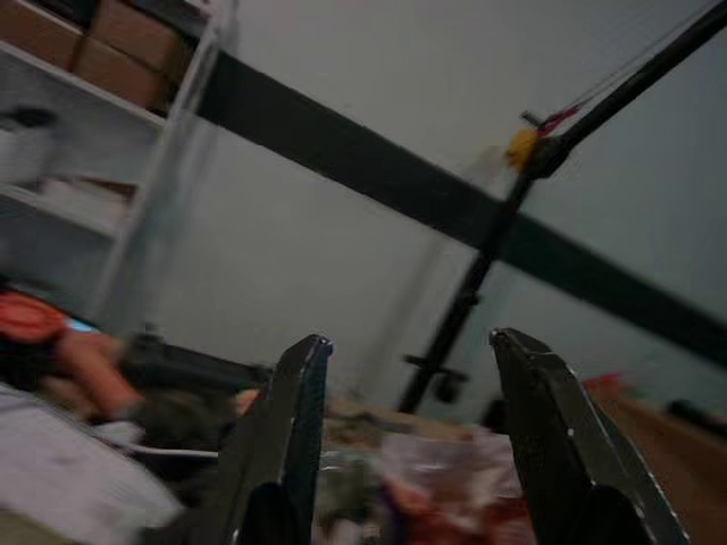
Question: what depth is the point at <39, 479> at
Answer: roughly 0.232 m

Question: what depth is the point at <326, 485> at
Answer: roughly 0.380 m

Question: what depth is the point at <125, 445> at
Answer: roughly 0.285 m

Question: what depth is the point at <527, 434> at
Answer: roughly 0.085 m

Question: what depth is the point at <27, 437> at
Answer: roughly 0.243 m

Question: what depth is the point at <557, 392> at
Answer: roughly 0.077 m

